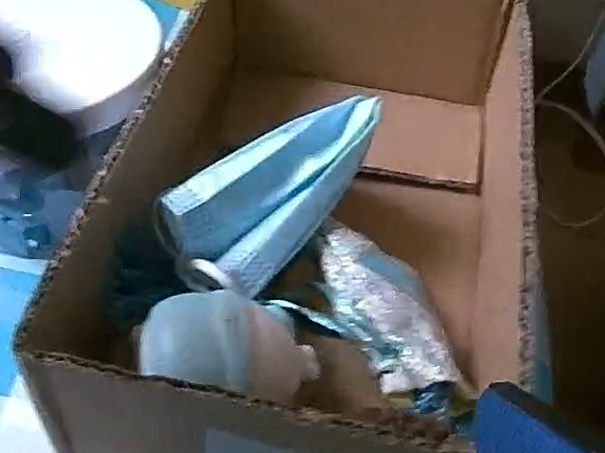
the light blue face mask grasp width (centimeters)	3.8
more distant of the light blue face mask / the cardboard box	cardboard box
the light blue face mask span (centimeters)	7.6
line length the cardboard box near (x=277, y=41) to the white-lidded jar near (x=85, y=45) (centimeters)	11.2
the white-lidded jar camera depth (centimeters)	28.8
